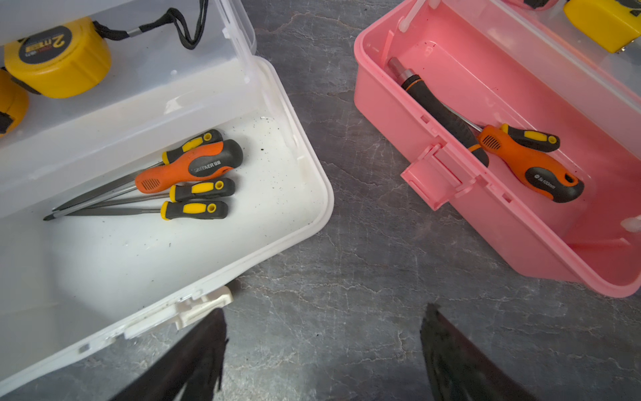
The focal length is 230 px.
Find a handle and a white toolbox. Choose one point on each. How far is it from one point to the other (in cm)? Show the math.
Handle: pixel (212, 159), depth ≈ 21.2 cm
White toolbox: pixel (98, 279), depth ≈ 21.1 cm
Difference across the image ≈ 14.9 cm
Depth difference = 21.2 − 21.1 = 0.1 cm
Straight-line distance = √(difference across the image² + depth difference²) = √(14.9² + 0.1²) = 14.9 cm
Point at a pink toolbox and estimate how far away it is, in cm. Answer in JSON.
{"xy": [555, 241], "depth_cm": 15.7}
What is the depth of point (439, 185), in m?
0.207
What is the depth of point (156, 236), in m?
0.222
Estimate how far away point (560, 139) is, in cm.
23.7
